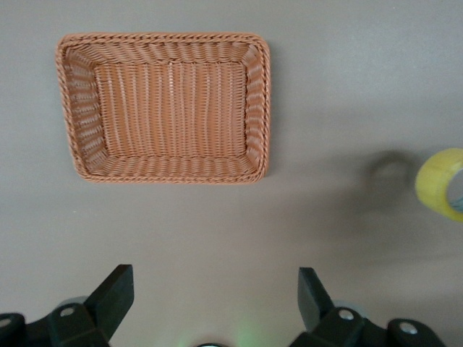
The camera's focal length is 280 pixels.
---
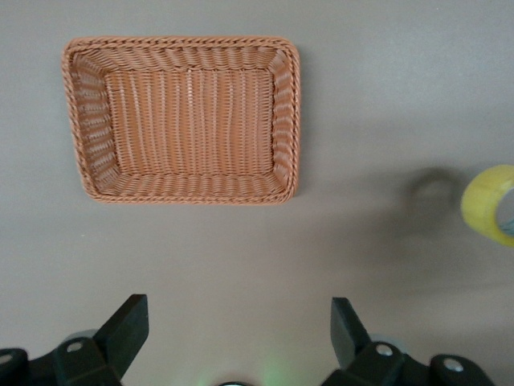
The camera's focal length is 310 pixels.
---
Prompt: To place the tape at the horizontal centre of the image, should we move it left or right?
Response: left

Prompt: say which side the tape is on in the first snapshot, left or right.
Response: right

